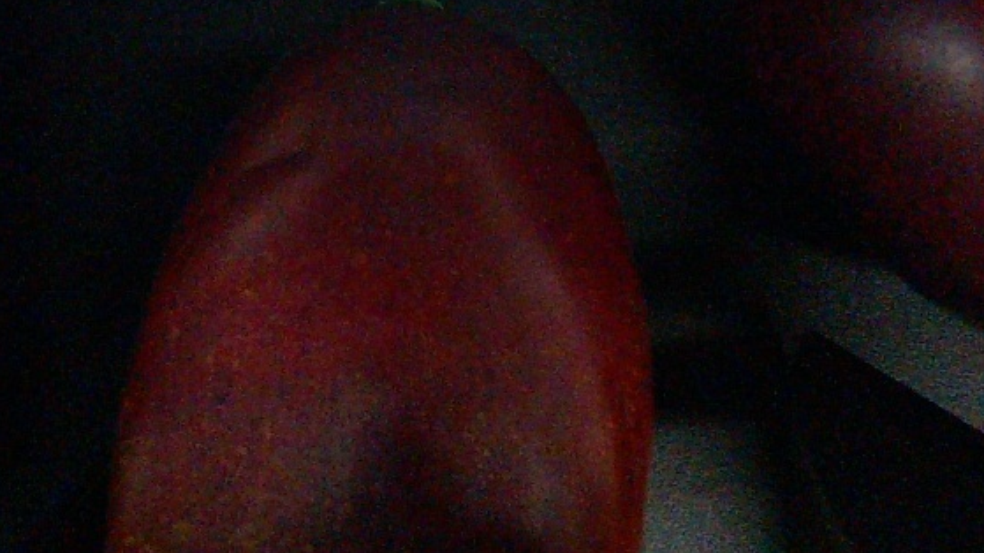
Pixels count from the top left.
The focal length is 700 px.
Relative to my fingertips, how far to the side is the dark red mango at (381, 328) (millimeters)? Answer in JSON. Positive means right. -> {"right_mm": -12}
